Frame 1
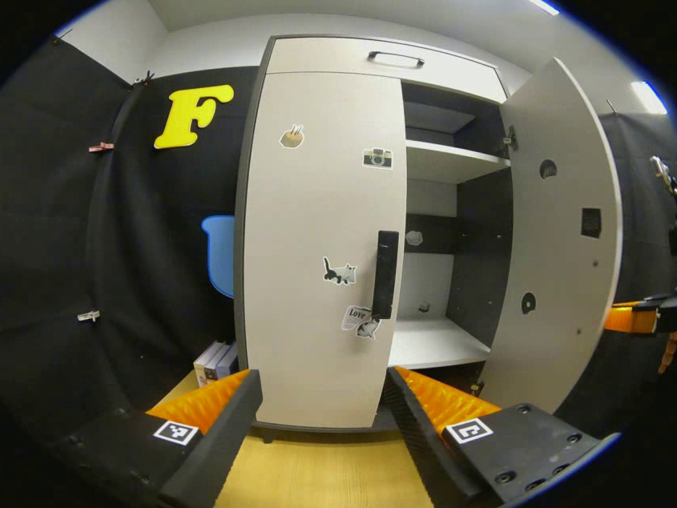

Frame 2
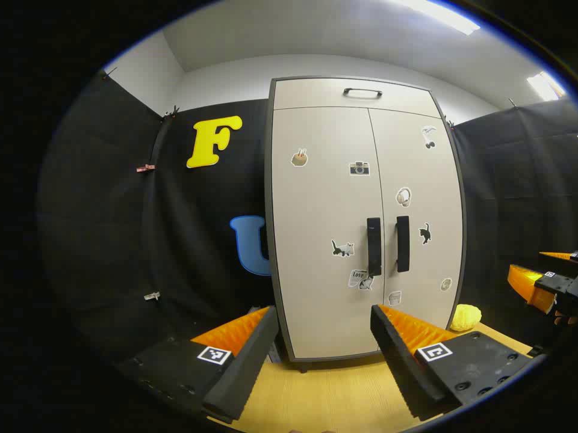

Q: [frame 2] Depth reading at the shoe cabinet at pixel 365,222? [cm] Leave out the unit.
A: 41.6
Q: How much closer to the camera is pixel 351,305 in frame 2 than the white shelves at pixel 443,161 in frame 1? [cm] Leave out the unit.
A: 7.5
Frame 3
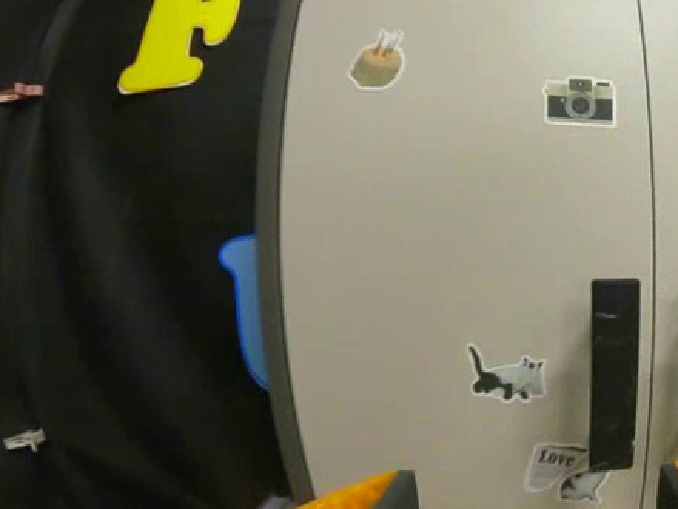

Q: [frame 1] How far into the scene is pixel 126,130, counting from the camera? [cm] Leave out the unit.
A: 64.2
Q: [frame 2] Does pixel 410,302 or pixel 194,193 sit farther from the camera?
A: pixel 194,193
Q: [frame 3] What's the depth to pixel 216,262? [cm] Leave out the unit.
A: 81.1
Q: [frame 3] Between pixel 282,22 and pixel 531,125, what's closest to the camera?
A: pixel 531,125
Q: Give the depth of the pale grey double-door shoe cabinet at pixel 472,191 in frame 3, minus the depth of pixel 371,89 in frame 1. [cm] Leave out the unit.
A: -6.5
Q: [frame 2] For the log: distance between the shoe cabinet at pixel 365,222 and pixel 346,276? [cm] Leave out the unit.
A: 15.1
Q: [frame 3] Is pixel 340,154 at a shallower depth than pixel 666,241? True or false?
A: false
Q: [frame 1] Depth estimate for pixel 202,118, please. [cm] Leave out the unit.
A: 70.4
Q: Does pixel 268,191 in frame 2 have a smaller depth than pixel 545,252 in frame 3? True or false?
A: false
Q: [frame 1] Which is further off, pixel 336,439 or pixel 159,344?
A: pixel 159,344
